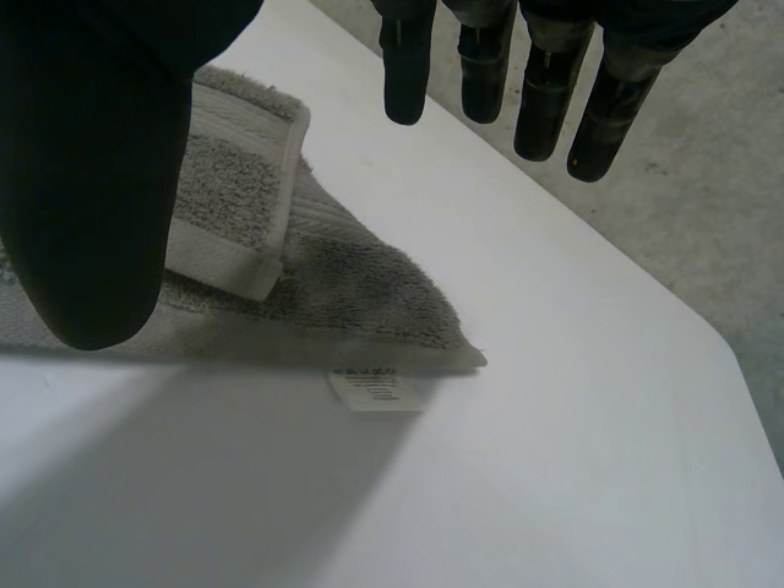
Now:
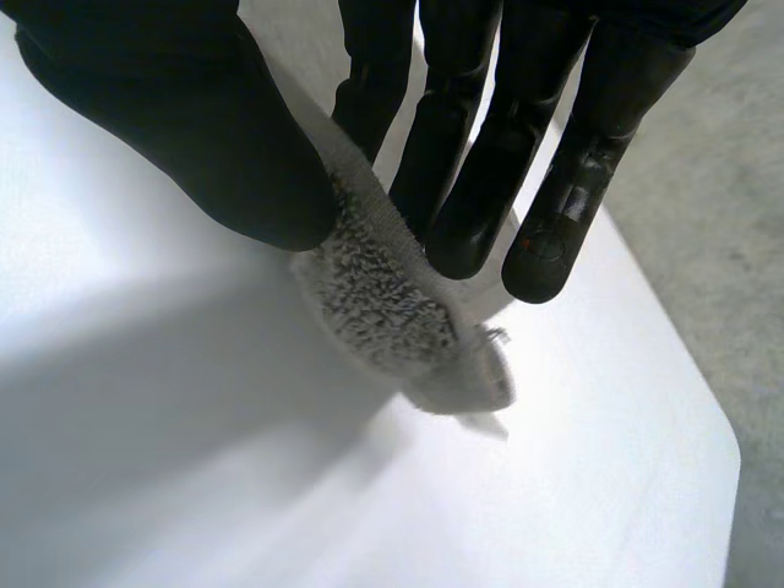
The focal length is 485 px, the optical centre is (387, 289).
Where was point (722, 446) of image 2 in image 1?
[713, 345]
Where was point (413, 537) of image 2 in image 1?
[482, 533]
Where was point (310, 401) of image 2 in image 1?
[303, 418]
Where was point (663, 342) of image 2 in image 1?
[621, 268]
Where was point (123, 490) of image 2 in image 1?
out of view
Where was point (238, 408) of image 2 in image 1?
[216, 454]
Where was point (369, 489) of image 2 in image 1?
[411, 496]
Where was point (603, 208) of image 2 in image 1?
[516, 167]
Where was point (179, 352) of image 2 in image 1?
[113, 408]
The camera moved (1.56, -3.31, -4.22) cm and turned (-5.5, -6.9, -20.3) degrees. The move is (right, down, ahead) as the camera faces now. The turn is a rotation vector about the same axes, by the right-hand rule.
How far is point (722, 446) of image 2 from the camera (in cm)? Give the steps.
Match in image 1: (713, 345)
Lens distortion: small
Corrected for the turn = (713, 345) rotated by (5.5, 6.9, 20.3) degrees = (761, 430)
Disparity in x = 761 - 722 = 39 px
Pixels from centre = 761 - 387 = 374 px
Depth = (focal length * move right - pixels from centre * move ahead) / disparity = (485 * 1.56 - 374 * (-4.22)) / 39 = (756.6 - (-1578.28)) / 39 = 2334.88 / 39 = 59.9 cm
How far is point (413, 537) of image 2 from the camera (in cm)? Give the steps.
Match in image 1: (482, 533)
Lens distortion: small
Corrected for the turn = (482, 533) rotated by (5.5, 6.9, 20.3) degrees = (456, 509)
Disparity in x = 456 - 413 = 43 px
Pixels from centre = 456 - 387 = 69 px
Depth = (focal length * move right - pixels from centre * move ahead) / disparity = (485 * 1.56 - 69 * (-4.22)) / 43 = (756.6 - (-291.18)) / 43 = 1047.78 / 43 = 24.4 cm
